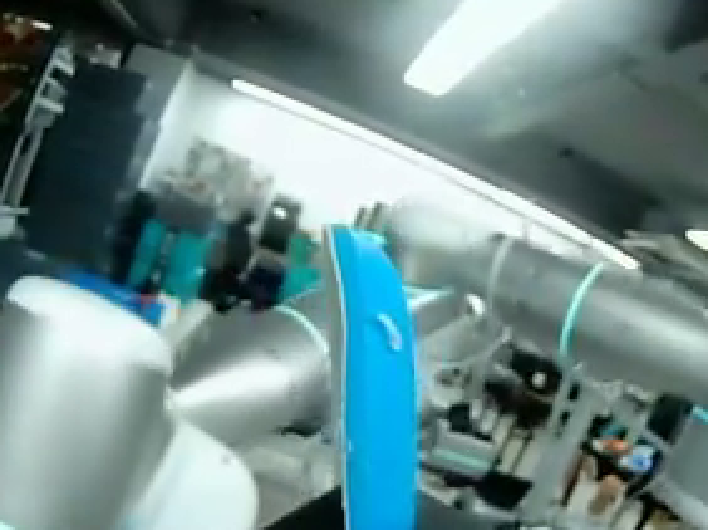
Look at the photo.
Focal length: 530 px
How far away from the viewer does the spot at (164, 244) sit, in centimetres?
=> approx. 205.4 centimetres
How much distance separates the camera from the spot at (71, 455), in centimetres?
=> approx. 19.2 centimetres
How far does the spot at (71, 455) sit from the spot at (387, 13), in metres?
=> approx. 3.795 metres
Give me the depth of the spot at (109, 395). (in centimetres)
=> approx. 20.7 centimetres
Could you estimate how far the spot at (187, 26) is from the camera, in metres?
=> approx. 4.398 metres
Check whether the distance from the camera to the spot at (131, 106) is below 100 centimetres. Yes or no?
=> no
